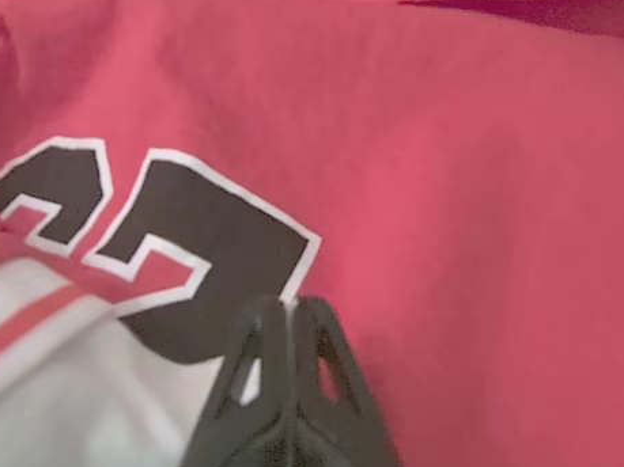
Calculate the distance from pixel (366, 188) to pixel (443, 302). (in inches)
Straight line: 1.3 in.
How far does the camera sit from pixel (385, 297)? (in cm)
The depth is 12.4 cm.
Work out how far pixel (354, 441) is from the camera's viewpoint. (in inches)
Its depth is about 3.0 in.
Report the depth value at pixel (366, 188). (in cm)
14.6 cm.
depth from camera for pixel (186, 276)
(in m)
Estimated at 0.130 m.
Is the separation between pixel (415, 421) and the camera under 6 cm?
No
